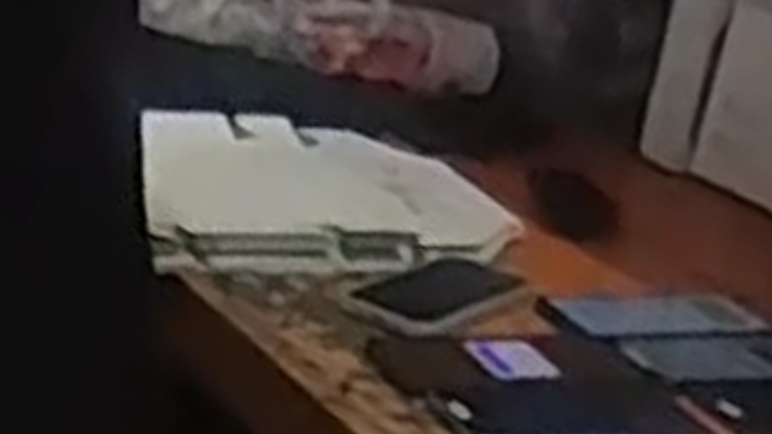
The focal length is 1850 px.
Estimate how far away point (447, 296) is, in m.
1.294
